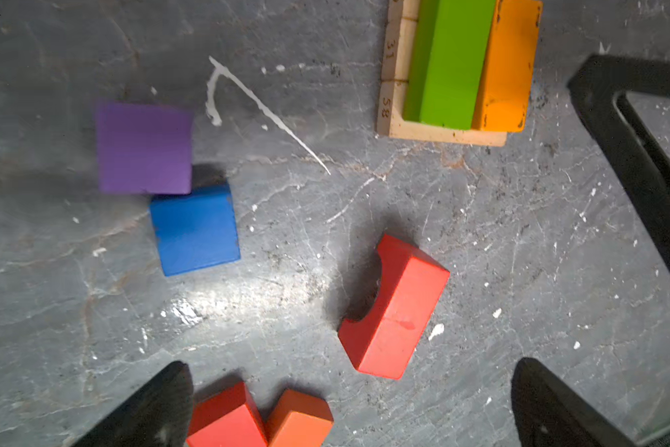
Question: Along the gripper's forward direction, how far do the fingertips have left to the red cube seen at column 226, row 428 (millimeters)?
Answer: 35 millimeters

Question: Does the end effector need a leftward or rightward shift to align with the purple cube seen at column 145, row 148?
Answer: left

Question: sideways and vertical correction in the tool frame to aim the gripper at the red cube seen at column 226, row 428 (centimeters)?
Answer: left by 5.9 centimeters; down by 7.8 centimeters

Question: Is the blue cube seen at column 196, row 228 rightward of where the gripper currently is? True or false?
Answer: false

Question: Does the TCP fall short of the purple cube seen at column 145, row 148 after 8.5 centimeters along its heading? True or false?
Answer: false

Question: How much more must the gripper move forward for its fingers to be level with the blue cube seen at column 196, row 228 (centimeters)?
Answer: 5.4 centimeters

